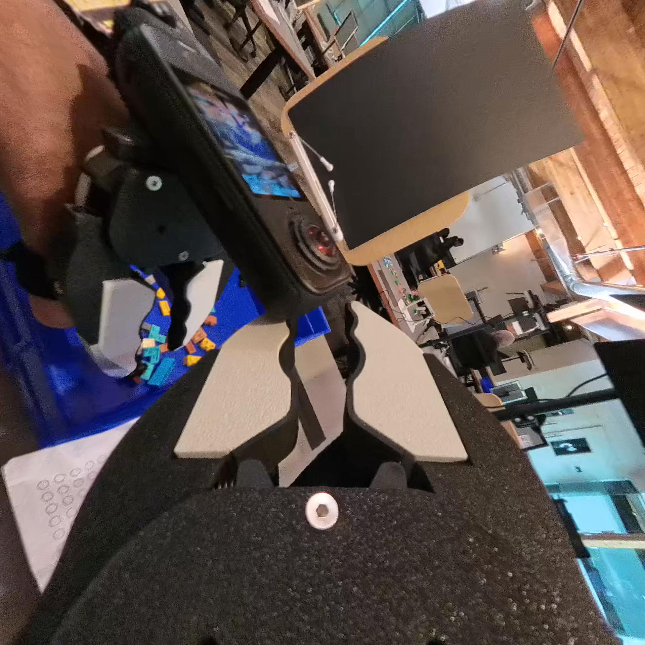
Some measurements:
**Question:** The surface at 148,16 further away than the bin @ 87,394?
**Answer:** No.

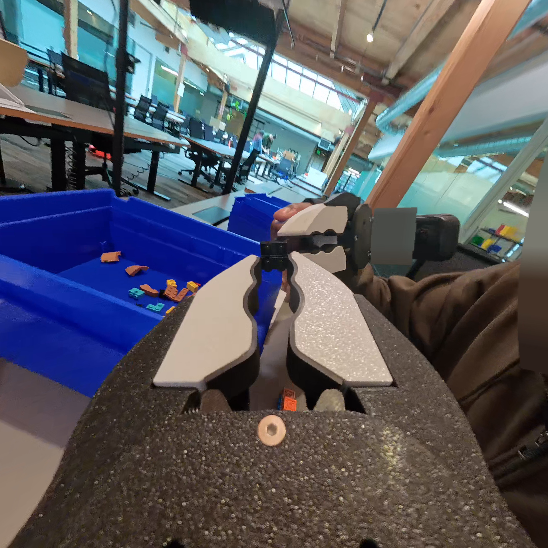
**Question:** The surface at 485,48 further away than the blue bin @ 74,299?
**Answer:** Yes.

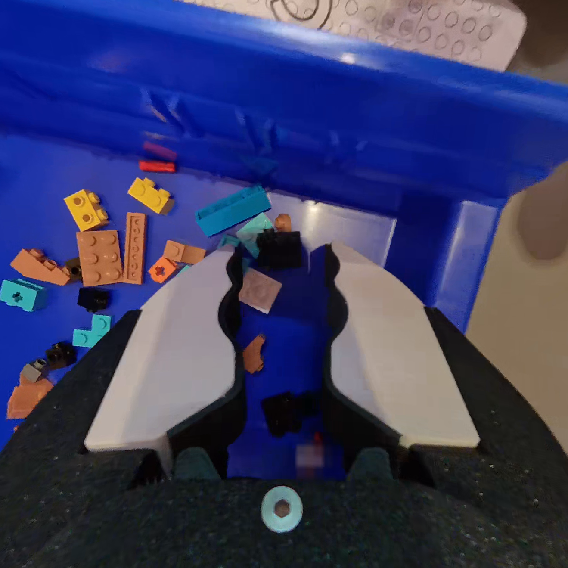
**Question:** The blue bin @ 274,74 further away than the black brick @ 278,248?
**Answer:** No.

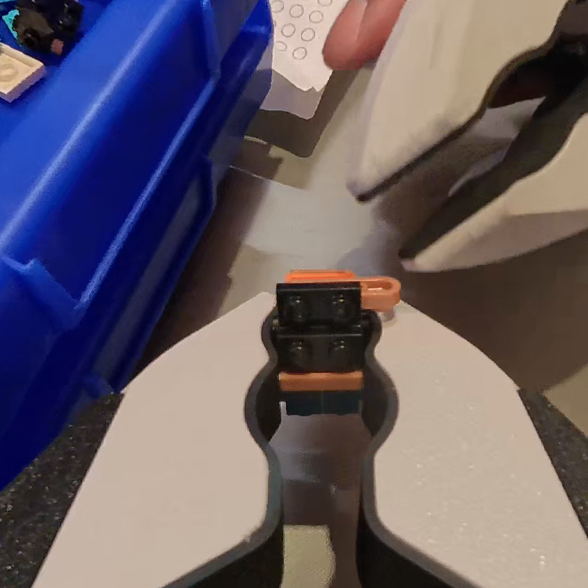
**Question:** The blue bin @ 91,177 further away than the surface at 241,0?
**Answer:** No.

